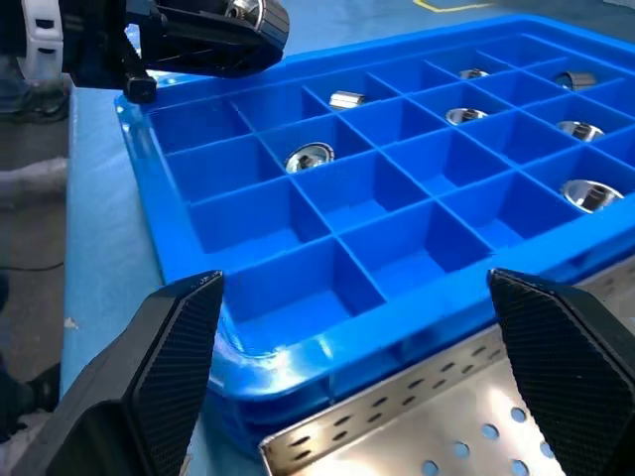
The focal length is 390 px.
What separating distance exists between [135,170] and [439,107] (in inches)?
8.51

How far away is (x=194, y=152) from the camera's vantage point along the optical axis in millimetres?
228

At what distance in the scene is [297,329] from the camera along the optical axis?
0.625 feet

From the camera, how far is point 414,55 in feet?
1.038

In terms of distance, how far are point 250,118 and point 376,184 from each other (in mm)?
105

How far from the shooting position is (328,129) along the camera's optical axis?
0.260 m

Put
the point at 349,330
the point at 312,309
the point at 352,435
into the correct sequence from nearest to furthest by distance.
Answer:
the point at 349,330 < the point at 352,435 < the point at 312,309

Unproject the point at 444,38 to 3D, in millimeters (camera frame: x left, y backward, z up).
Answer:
(-109, -321, 163)

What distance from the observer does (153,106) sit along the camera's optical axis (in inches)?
9.82

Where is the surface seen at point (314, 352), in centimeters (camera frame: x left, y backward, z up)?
(-0.1, -11.8, -3.4)

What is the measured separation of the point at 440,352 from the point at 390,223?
0.244ft

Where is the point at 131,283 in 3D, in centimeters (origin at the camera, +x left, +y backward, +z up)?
(10.0, -22.0, -2.6)

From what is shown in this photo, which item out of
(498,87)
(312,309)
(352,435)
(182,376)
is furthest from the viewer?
(498,87)

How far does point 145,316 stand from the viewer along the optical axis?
0.074 meters

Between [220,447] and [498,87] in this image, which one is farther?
[498,87]

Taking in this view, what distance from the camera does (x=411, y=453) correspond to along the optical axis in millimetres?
155

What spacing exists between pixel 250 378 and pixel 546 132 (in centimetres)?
24.0

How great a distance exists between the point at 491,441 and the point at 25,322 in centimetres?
102.8

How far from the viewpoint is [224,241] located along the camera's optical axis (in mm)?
218

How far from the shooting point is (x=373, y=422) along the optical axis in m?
0.155

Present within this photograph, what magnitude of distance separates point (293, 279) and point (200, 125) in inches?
5.56

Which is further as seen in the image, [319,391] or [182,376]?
[319,391]

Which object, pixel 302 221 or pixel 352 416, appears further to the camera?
pixel 302 221
